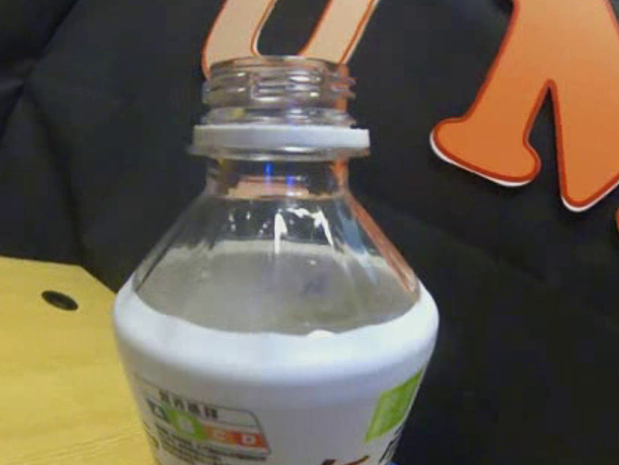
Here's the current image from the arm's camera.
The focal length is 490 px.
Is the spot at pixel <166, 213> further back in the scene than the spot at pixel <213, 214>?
yep

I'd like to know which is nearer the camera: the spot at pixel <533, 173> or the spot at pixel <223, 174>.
the spot at pixel <223, 174>

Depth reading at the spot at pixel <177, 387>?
about 6.6 cm

